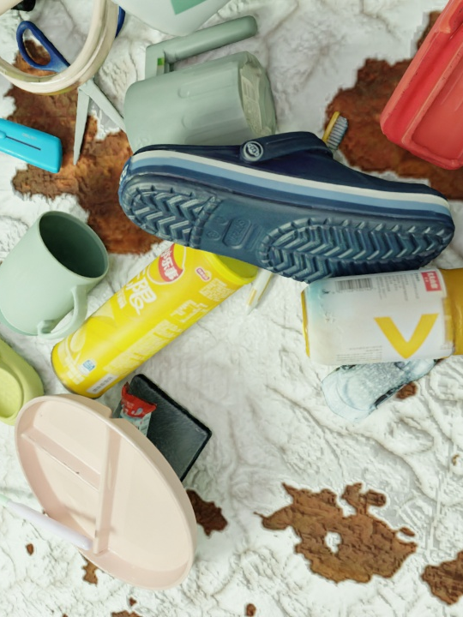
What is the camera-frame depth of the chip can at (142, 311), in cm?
72.4
